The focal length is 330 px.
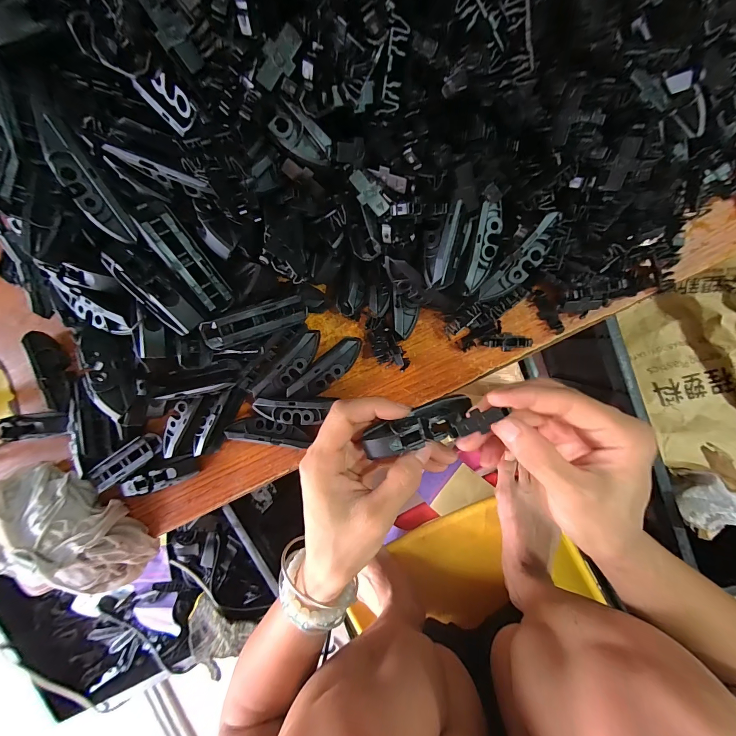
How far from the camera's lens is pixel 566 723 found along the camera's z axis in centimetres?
17.0

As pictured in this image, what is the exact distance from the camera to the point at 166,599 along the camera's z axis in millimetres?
664

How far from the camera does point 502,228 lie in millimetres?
215

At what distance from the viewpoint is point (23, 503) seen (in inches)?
10.95

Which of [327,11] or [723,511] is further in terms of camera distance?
[723,511]

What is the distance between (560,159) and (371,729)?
1.120ft

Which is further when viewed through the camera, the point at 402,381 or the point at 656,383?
the point at 656,383

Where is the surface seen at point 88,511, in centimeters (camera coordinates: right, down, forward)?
(-23.8, 12.1, 27.9)

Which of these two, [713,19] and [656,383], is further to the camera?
[656,383]

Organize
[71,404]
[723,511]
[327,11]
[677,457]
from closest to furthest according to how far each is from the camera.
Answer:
[327,11], [71,404], [723,511], [677,457]

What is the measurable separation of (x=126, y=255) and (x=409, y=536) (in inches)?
18.66

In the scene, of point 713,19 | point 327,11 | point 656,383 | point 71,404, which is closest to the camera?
point 327,11

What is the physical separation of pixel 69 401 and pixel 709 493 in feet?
2.667

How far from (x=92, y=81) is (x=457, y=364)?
0.901 feet

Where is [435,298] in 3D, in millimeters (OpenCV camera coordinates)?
(48, -50, 234)

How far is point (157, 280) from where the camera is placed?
196 millimetres

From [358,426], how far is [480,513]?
34.9 centimetres

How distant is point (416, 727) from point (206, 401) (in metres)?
0.254

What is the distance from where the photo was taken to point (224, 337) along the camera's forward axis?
0.730 ft

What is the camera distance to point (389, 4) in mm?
143

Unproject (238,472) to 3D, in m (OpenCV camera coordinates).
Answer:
(-0.112, 0.090, 0.286)

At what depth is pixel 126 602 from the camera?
0.684 m

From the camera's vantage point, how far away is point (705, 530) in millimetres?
470
